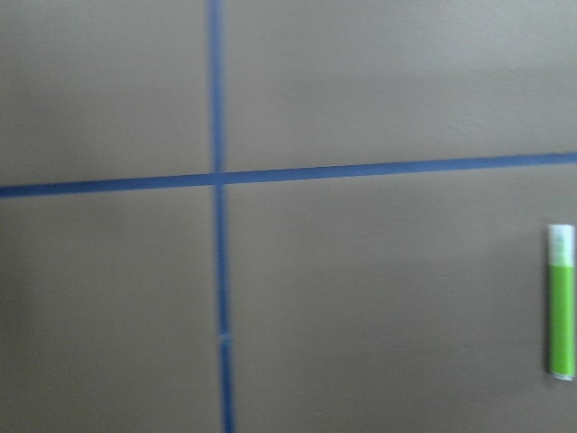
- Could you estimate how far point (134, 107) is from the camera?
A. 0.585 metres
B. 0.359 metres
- B
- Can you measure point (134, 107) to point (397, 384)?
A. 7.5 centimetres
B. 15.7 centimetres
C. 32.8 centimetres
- C
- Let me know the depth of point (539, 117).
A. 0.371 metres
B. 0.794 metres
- A
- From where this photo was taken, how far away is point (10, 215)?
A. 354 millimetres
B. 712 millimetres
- A
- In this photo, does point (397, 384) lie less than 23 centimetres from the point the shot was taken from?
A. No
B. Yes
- A
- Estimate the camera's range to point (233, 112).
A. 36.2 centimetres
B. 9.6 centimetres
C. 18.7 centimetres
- A
